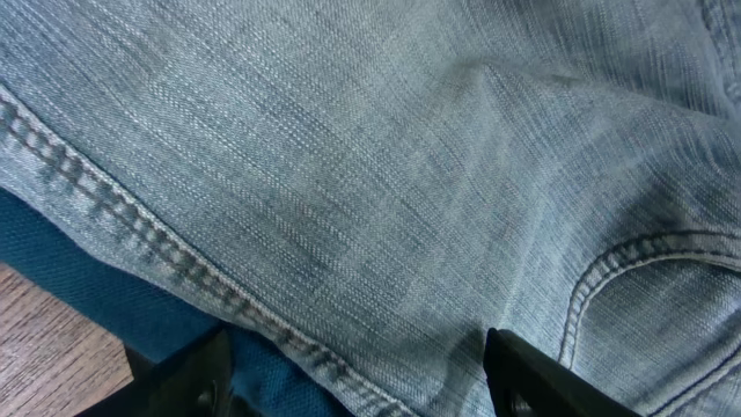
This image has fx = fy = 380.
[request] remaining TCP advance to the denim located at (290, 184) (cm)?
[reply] 1.2 centimeters or so.
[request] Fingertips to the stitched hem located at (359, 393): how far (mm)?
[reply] 11 millimeters.
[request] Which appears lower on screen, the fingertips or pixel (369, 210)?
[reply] In the picture, the fingertips appear lower than pixel (369, 210).
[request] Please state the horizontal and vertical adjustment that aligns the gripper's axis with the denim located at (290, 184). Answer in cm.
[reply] Move 1.8 centimeters to the left and 3.9 centimeters up.
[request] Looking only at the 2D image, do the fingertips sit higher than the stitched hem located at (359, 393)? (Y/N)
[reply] Y.
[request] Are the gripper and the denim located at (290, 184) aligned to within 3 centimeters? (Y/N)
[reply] N.
